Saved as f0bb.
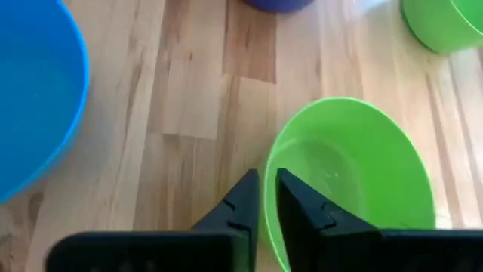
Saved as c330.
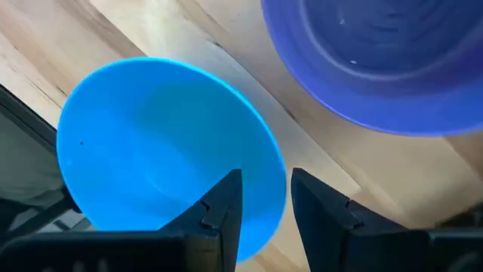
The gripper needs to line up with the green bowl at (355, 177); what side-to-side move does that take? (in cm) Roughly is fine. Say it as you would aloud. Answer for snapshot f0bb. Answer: right seven centimetres
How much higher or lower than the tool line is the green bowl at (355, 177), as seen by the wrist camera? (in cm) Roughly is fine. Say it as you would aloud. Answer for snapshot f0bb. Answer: down four centimetres
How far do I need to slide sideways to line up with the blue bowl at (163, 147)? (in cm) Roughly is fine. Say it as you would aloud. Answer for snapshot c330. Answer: left seven centimetres
